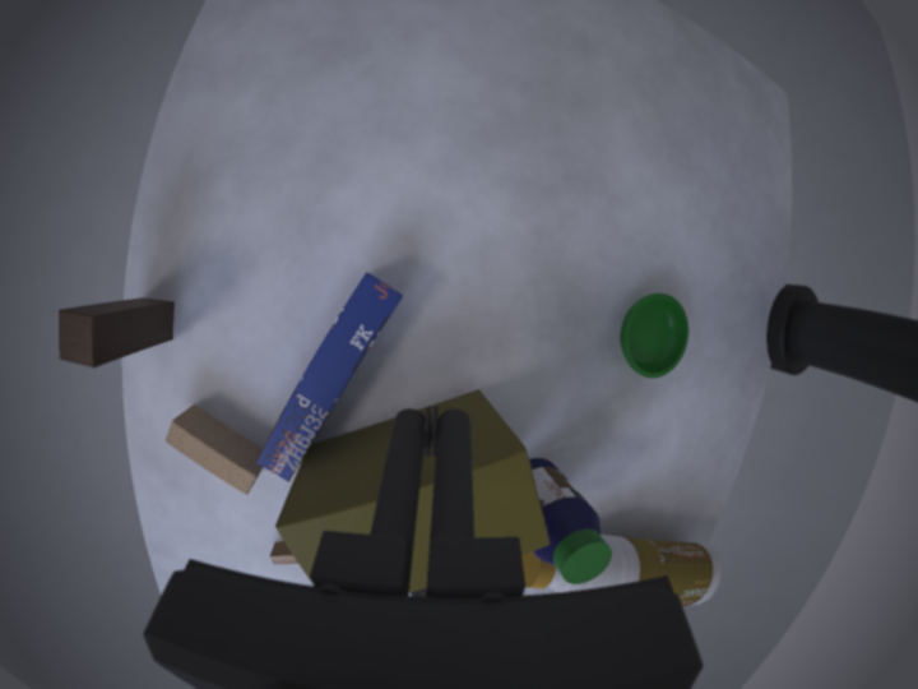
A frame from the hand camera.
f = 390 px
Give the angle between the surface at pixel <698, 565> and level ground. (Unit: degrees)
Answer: 50
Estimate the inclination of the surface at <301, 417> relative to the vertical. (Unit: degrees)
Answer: 90
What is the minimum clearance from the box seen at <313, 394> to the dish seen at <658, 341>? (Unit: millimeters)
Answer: 144
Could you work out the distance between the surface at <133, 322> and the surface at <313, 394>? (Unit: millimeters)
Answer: 110
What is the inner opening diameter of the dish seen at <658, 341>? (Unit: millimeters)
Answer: 52
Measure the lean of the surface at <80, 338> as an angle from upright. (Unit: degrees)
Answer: 90
